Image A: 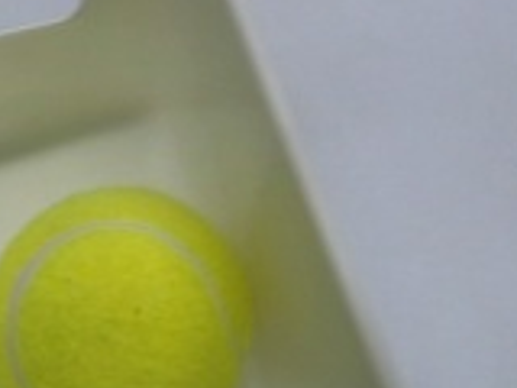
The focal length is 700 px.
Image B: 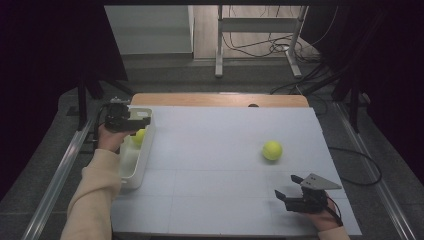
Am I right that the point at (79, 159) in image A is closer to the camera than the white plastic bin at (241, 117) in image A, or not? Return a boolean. False
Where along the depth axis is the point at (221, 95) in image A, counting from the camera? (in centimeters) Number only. 17.1
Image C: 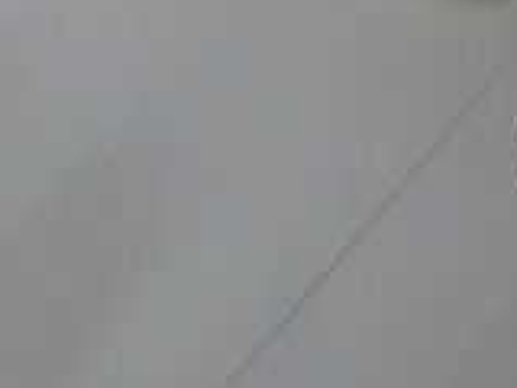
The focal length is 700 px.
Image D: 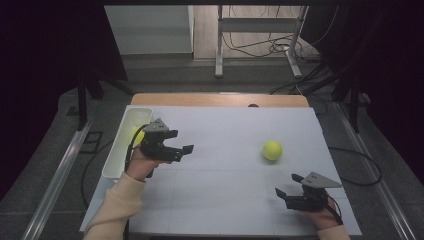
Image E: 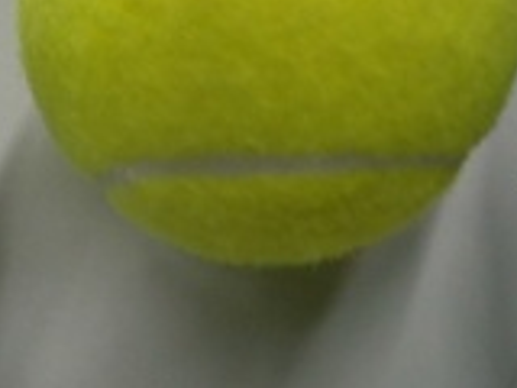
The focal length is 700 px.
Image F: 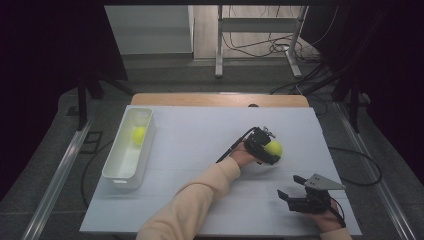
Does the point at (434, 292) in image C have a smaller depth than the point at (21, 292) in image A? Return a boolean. False
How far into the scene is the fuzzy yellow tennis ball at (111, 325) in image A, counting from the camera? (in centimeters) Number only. 15.1
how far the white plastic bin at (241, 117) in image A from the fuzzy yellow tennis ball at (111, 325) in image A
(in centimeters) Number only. 5.4
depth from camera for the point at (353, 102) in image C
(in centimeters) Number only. 30.4
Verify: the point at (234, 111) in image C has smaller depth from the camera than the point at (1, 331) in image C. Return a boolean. False
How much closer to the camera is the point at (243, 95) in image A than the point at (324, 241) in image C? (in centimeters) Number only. 10.9
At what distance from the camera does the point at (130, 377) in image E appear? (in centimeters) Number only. 11.1
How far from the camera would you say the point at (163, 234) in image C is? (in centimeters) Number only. 25.2
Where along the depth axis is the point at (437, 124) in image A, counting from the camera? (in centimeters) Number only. 26.0
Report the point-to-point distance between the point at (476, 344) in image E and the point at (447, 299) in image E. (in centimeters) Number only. 0.9
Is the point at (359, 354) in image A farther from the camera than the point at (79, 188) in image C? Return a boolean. False
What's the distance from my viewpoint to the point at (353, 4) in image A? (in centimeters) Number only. 27.6
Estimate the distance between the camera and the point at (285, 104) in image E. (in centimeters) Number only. 7.0
